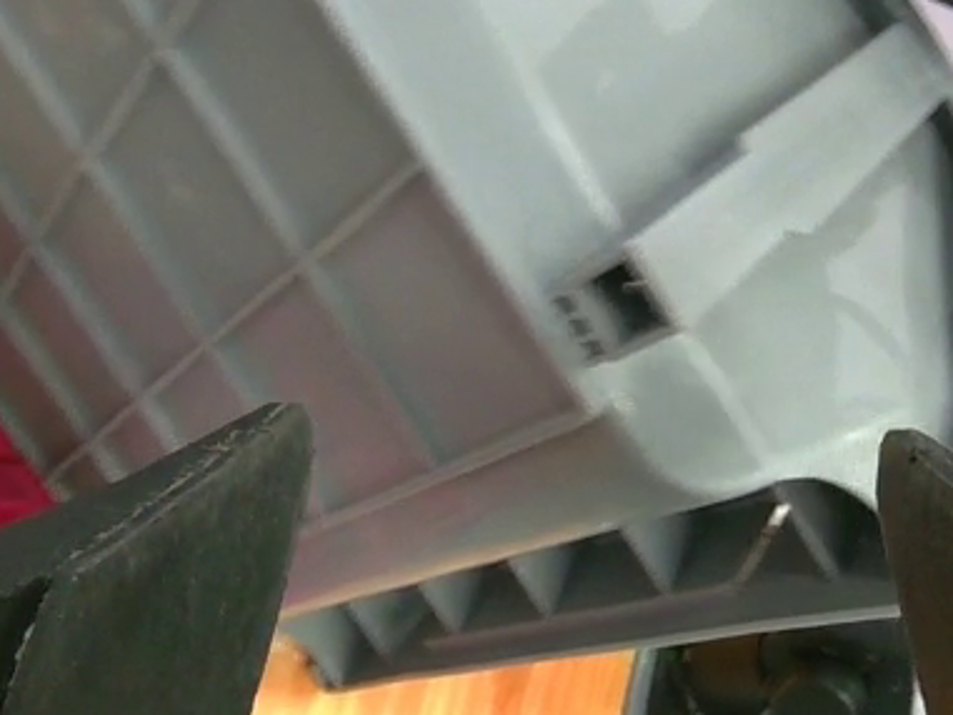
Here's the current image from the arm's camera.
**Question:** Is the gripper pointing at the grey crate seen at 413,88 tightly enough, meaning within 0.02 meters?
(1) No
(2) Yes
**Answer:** (1) No

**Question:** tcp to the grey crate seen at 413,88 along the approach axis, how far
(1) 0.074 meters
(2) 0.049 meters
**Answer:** (2) 0.049 meters

